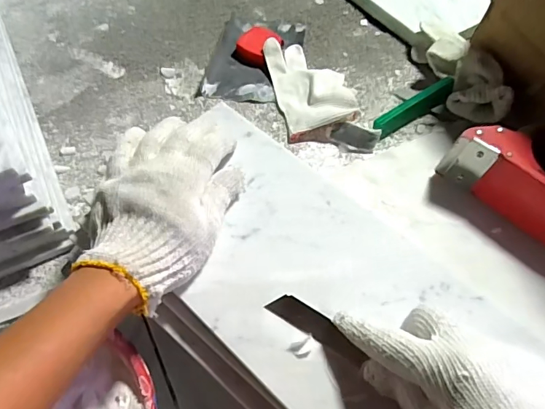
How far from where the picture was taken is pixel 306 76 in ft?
1.792

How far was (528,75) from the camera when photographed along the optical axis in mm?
502

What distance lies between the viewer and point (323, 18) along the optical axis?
63.3 centimetres

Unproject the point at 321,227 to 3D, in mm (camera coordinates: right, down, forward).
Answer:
(36, 18, 340)

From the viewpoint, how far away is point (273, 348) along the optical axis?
0.946 ft

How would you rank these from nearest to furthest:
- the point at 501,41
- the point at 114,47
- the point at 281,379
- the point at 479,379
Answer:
the point at 479,379
the point at 281,379
the point at 501,41
the point at 114,47

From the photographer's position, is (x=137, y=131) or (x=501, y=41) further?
(x=501, y=41)

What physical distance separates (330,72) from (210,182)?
0.285 m

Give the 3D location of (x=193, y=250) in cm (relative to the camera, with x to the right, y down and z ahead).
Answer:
(-5.4, 3.1, 29.5)

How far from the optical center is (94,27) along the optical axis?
60.5cm

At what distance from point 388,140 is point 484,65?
0.460ft

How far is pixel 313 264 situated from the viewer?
32.3 centimetres

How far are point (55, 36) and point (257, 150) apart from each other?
397 mm

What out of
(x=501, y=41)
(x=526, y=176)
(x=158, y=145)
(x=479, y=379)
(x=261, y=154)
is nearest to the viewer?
(x=479, y=379)

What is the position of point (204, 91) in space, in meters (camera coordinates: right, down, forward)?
(-0.085, -0.140, 0.548)

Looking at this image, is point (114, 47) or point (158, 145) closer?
point (158, 145)

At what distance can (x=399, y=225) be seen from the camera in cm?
41.7

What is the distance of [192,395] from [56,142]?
318 millimetres

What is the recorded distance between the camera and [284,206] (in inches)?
13.75

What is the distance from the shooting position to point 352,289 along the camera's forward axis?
0.313 meters

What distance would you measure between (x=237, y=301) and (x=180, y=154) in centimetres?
11.5

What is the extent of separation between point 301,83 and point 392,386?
0.378m
